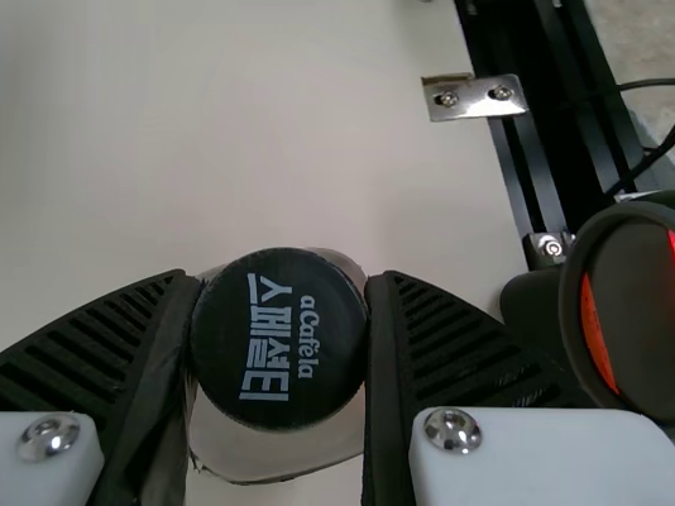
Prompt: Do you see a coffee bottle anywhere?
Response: yep

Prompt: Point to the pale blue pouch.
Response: I don't see the pale blue pouch anywhere in the frame.

